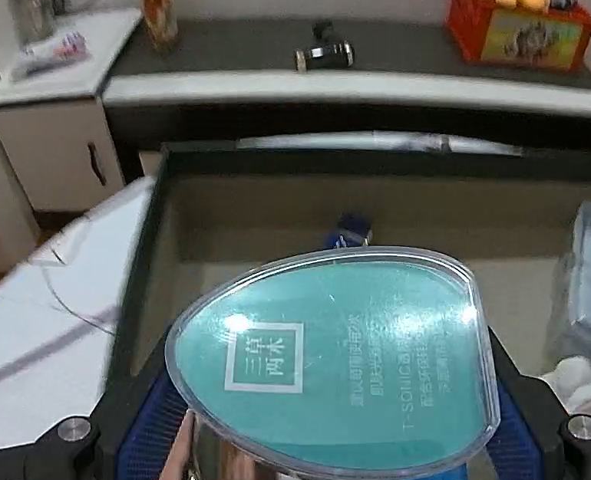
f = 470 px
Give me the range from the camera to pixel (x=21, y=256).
About 42.3 inches
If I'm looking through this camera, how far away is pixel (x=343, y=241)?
About 8.9 inches
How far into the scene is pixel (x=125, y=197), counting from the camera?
About 10.7 inches
